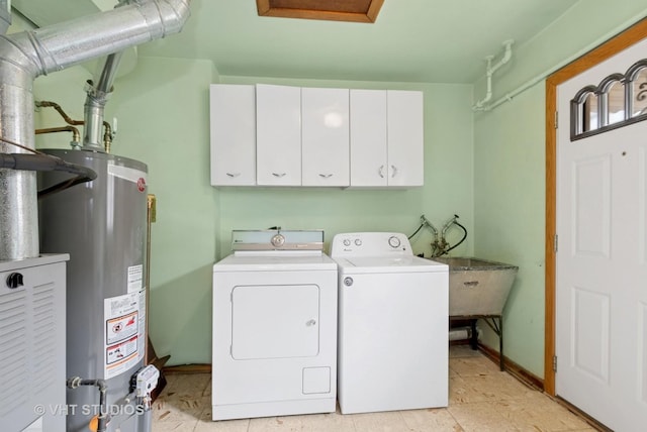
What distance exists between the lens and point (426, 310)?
71.4 inches

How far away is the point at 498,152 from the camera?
8.02 ft

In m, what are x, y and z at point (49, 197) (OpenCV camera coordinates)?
(-1.03, -0.07, 1.09)

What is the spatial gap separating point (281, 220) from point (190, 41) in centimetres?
151

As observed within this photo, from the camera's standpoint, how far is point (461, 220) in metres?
2.80

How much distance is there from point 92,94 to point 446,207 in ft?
8.93

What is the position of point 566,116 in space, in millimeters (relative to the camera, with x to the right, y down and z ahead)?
(1526, -625, 1827)

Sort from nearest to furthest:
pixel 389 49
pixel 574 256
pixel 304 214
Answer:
pixel 574 256
pixel 389 49
pixel 304 214

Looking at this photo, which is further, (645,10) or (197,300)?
(197,300)

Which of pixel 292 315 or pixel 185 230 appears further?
pixel 185 230

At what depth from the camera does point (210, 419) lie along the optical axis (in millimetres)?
1768

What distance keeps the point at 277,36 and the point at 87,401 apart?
7.32 ft

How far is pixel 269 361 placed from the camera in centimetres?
173

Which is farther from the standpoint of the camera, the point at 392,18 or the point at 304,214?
the point at 304,214

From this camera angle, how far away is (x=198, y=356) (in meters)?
2.35

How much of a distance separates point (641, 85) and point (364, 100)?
1.53 meters

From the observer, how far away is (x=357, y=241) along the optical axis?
2.37m

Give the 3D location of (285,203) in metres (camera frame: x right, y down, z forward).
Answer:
(-0.34, -0.11, 2.61)

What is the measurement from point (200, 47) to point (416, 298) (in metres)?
2.33

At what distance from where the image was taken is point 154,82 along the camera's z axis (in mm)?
2303

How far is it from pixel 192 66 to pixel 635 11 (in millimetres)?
2738

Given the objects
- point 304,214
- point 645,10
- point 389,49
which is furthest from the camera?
point 304,214

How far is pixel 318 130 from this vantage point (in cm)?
224
